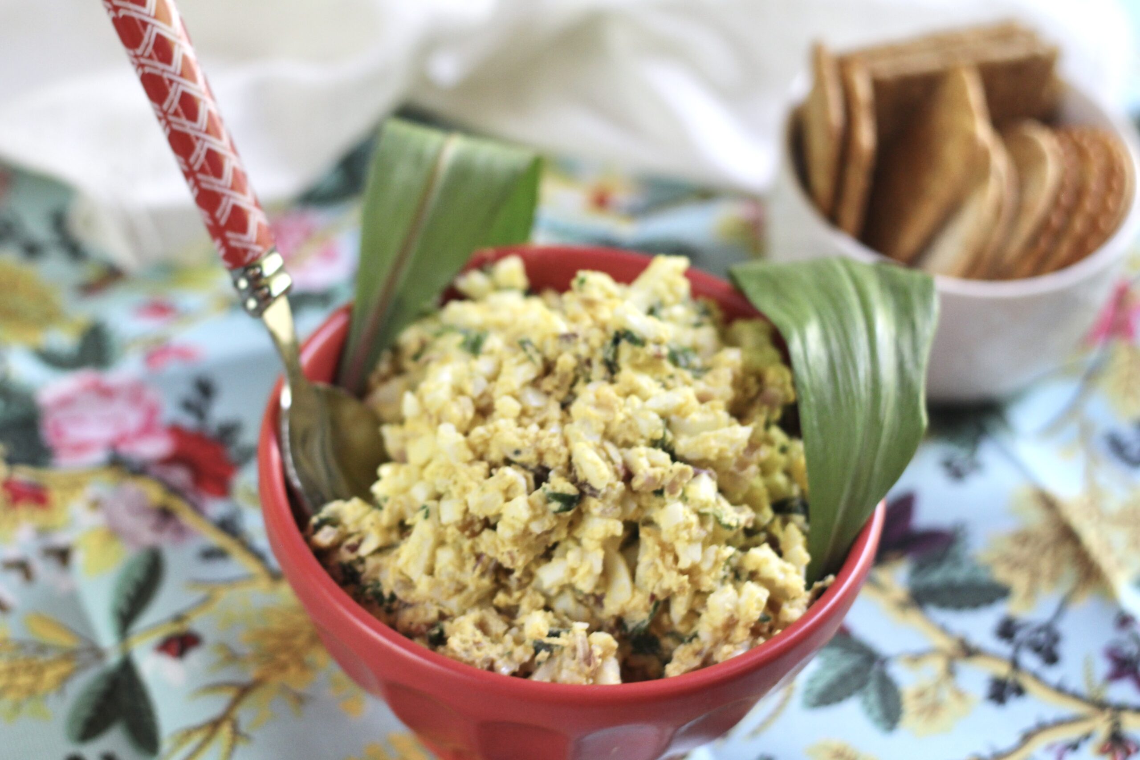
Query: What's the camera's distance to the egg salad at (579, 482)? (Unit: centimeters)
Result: It's about 31.2 cm away.
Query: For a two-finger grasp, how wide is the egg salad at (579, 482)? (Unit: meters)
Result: The egg salad at (579, 482): about 0.102 m.
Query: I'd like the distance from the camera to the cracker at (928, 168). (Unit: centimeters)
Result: That's 43.1 cm.
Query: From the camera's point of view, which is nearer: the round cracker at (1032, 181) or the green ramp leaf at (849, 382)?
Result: The green ramp leaf.
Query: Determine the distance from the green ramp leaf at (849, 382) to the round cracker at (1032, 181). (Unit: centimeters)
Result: My estimate is 11.8 cm.
